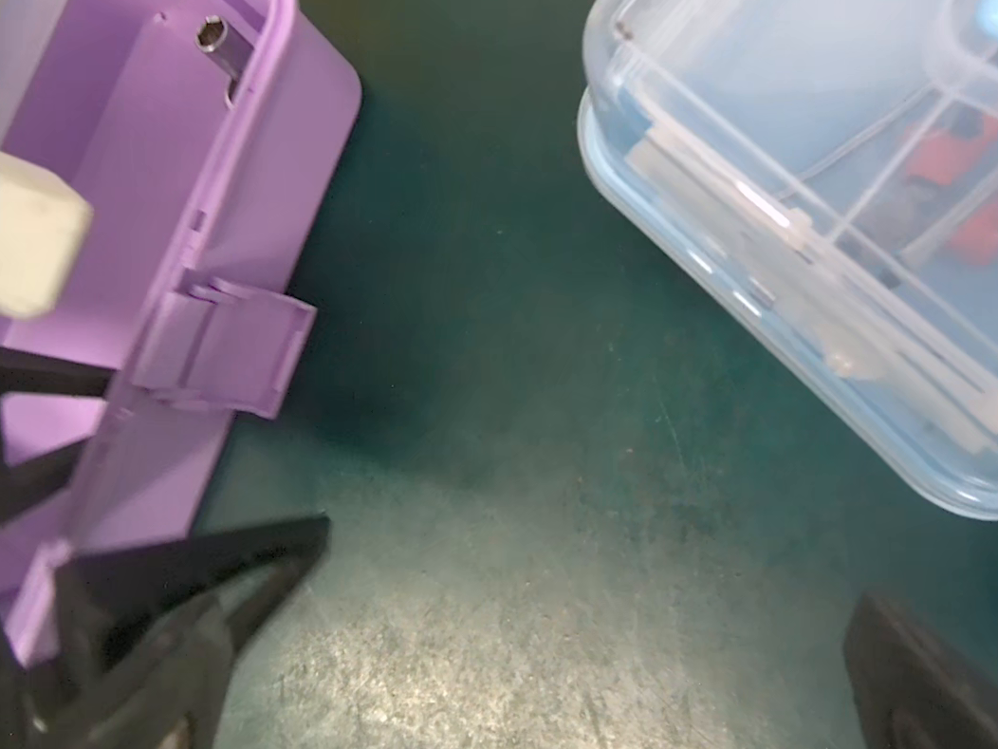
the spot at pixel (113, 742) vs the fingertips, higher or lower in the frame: Lower.
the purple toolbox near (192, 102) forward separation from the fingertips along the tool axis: 267 mm.
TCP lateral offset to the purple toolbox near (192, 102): Left: 169 mm.
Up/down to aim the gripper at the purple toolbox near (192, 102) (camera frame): Up.
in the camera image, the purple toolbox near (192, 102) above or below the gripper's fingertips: Above.
